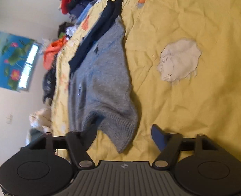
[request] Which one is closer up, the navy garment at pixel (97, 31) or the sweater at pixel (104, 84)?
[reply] The sweater
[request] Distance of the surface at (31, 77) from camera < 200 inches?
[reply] Yes
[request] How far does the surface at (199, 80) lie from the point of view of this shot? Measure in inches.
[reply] 5.2 inches
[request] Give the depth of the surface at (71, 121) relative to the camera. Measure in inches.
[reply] 18.3 inches
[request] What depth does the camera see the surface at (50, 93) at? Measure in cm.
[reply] 107.1 centimeters
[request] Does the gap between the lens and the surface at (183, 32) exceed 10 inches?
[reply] No
